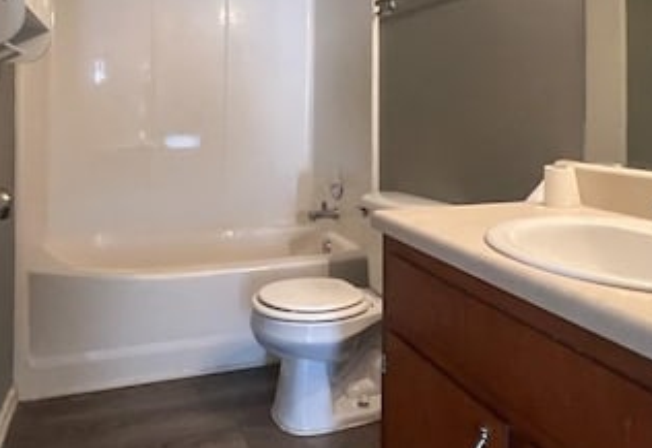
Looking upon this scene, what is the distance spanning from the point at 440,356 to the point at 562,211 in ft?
1.58

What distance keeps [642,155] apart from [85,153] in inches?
98.7

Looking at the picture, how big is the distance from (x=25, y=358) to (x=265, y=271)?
0.94 meters

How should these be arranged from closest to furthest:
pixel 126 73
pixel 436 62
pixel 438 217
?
pixel 438 217 → pixel 436 62 → pixel 126 73

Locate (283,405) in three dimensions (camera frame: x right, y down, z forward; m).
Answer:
(-0.14, 0.60, 2.12)

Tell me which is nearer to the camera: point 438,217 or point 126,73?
point 438,217

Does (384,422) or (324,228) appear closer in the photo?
(384,422)

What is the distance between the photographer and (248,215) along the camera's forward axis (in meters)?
3.24

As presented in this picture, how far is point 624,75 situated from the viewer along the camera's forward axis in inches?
52.0

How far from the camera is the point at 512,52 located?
1.65 meters

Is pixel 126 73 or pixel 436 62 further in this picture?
pixel 126 73

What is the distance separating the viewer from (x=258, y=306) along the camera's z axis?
80.7 inches

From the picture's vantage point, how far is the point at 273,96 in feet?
10.4

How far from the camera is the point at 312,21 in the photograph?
3140mm

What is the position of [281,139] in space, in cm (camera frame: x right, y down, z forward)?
(-25, -49, 324)

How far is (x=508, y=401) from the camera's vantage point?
3.17 ft

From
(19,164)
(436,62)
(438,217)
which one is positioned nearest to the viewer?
(438,217)

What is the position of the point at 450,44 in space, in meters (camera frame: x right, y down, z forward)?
(0.43, -0.62, 1.93)

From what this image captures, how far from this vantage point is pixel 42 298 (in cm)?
229

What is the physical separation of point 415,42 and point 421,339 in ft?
4.28

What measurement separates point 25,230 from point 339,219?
1.37 meters

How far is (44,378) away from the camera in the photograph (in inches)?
91.1

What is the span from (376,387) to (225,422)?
1.84 feet
